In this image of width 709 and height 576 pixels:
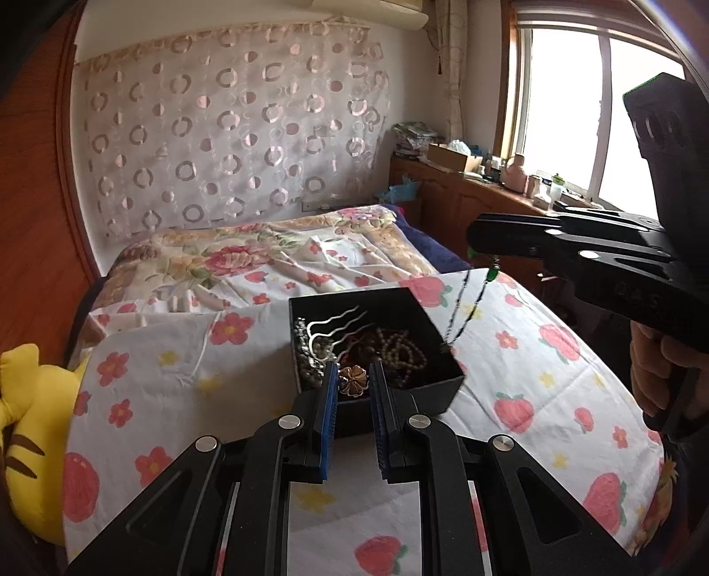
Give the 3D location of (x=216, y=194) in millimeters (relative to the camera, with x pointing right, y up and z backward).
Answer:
(-958, 745, -1628)

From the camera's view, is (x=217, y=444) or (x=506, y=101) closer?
(x=217, y=444)

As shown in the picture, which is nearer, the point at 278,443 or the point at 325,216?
the point at 278,443

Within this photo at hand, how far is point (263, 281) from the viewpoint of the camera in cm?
84.7

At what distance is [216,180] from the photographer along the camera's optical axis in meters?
1.57

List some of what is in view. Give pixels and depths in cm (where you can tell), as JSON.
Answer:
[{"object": "black open box", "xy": [439, 388], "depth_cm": 19.1}, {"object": "bronze flower brooch", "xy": [353, 379], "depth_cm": 12.3}, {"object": "necklace chain", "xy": [477, 304]}, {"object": "wooden cabinet", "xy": [483, 204], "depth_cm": 137.9}, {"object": "silver hair fork", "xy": [313, 336], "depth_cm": 23.6}, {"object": "yellow plush toy", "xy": [26, 425]}]

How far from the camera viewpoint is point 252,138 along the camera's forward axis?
1.52 m

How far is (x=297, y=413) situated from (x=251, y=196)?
1988mm

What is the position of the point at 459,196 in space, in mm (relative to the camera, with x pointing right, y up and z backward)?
(660, 659, -1527)

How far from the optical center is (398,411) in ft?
0.28

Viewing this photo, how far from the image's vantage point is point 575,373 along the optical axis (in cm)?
25.9

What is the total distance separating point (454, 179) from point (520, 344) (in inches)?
60.34

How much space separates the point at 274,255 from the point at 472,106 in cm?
187.2

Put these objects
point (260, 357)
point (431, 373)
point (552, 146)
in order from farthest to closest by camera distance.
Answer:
1. point (552, 146)
2. point (260, 357)
3. point (431, 373)

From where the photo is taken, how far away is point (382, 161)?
6.562 feet

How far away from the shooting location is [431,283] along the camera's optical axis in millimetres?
400

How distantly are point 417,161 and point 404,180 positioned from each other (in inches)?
7.49

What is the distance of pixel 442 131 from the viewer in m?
1.80
